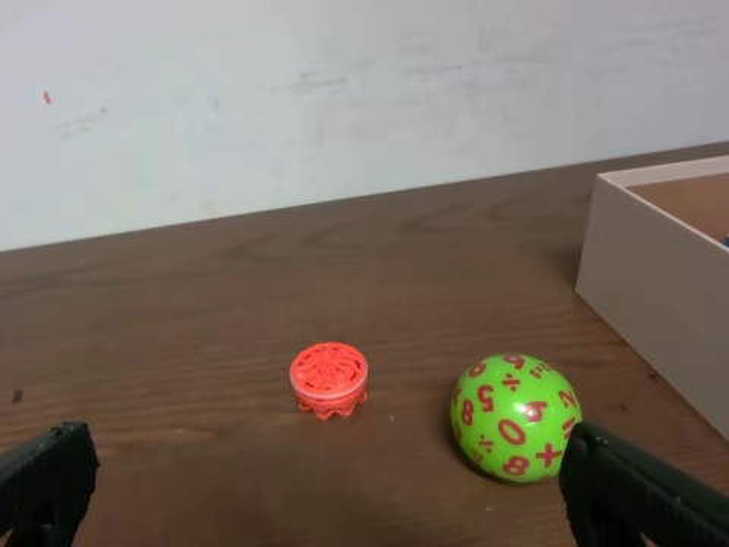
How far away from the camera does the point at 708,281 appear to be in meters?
0.283

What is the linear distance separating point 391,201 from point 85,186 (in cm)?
35.6

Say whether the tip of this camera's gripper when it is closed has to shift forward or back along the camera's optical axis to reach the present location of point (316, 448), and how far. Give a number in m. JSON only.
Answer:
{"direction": "forward", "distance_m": 0.203}

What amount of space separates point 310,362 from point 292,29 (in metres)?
0.362

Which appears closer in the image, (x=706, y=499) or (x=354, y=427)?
(x=706, y=499)

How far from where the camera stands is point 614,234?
35.8 centimetres

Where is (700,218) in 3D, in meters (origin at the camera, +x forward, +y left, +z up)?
(0.402, -0.258, 0.043)

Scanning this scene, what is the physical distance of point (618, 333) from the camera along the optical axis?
37.4 centimetres

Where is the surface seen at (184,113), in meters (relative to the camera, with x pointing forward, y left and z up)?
(0.523, 0.197, 0.175)

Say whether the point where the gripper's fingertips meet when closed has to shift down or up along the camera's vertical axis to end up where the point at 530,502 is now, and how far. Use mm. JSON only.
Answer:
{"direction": "down", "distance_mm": 85}

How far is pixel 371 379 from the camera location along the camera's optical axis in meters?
0.347

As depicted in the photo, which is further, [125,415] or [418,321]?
[418,321]

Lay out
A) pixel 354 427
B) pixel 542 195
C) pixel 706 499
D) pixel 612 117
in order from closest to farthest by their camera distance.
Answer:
pixel 706 499 → pixel 354 427 → pixel 542 195 → pixel 612 117

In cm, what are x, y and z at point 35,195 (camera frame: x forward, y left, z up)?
(53.0, 37.7, 9.0)

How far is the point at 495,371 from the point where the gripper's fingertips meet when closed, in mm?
180

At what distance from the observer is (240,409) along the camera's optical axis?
0.328m

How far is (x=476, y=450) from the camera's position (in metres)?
0.256

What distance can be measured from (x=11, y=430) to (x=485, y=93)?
56.3cm

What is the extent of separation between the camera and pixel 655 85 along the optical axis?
622 millimetres

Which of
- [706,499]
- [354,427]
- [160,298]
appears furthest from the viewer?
[160,298]

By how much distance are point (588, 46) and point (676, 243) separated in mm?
376

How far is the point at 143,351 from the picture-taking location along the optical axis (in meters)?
0.385

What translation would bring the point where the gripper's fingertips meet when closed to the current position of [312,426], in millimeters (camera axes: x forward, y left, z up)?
(218, 24, -63)

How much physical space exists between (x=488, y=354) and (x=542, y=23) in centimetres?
40.0

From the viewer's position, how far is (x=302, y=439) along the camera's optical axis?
30.5cm

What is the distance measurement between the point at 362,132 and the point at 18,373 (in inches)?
16.52

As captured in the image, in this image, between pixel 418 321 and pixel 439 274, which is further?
pixel 439 274
